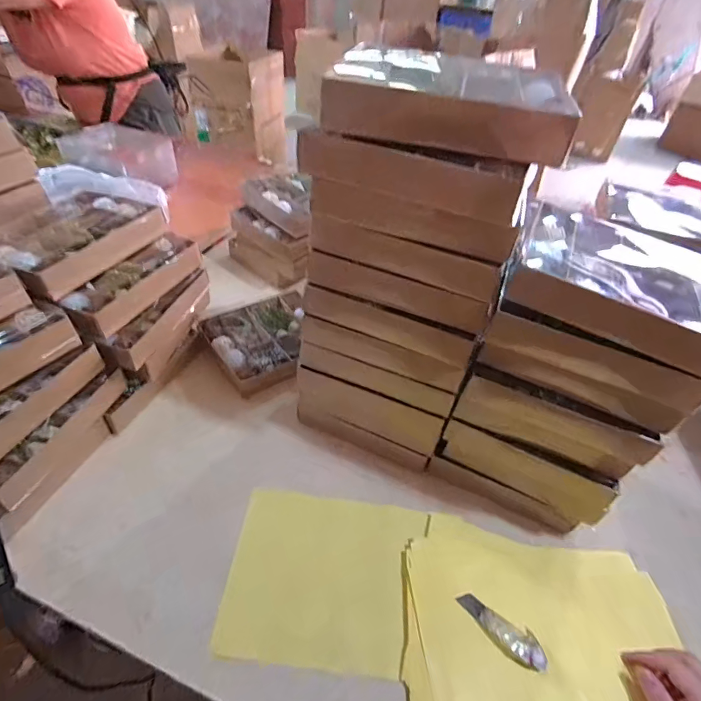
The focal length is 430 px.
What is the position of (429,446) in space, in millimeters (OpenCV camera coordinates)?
(106, 129, 581)

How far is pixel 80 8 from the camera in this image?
1.248 metres

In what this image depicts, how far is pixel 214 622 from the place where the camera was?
47.8 centimetres

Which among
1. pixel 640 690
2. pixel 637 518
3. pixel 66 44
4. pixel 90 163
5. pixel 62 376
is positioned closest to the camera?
pixel 640 690

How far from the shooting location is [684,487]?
0.657 m

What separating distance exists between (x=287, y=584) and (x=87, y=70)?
161.9 centimetres

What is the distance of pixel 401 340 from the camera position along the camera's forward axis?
0.508 meters

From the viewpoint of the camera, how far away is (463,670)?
457 mm

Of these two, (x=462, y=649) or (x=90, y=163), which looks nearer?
(x=462, y=649)

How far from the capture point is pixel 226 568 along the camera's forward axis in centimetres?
51.7

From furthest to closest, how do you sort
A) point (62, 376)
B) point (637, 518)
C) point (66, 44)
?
point (66, 44) > point (637, 518) > point (62, 376)

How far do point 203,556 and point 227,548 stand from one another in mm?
29

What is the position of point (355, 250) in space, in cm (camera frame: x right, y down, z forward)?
(0.6, -10.8, 46.2)

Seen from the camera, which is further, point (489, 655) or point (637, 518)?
point (637, 518)

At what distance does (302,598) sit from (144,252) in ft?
1.764

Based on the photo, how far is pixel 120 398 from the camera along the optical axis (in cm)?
62.4

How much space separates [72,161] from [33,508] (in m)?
0.914

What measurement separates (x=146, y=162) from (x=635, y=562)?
125.9cm

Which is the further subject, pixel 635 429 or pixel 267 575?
pixel 267 575

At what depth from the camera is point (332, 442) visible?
642 millimetres

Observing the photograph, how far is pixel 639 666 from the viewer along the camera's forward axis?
456 mm

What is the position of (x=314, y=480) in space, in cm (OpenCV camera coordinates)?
(-5.0, 18.0, 59.7)

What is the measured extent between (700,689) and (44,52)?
1.989 metres
